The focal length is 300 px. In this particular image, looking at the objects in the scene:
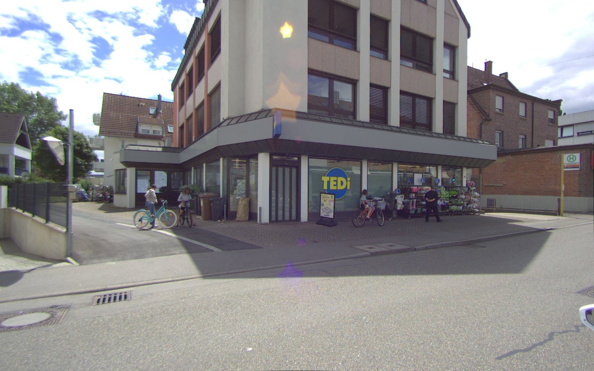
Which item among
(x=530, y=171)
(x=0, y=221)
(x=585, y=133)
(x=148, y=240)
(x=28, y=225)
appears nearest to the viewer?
(x=148, y=240)

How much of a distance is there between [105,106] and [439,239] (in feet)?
131

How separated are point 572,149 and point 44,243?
27737 millimetres

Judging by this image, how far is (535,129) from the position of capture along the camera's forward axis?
29992mm

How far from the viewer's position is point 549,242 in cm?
925

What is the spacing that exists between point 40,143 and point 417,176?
145 ft

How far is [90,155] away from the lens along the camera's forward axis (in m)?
41.8

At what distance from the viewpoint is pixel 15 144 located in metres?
40.5

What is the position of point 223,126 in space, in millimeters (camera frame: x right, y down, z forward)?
(-2963, -2299, 11873)

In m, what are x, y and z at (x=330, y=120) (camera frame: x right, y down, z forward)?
(1.19, -2.45, 11.55)

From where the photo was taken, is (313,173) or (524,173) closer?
(313,173)

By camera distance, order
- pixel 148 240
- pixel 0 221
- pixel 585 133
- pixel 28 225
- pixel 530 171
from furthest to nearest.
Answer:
pixel 585 133 → pixel 530 171 → pixel 0 221 → pixel 28 225 → pixel 148 240

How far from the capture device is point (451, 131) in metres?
17.0

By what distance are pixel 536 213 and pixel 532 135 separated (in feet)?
55.7

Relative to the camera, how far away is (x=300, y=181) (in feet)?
39.4

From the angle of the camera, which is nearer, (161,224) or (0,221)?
(161,224)

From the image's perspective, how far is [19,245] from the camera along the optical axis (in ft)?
38.4

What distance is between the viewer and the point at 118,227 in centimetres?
975

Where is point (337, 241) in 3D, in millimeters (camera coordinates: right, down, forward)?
(1118, 1492, 8850)

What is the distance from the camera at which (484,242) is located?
368 inches

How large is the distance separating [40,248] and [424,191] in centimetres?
1370

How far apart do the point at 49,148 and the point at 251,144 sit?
3930 cm

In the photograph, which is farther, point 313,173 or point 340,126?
point 313,173
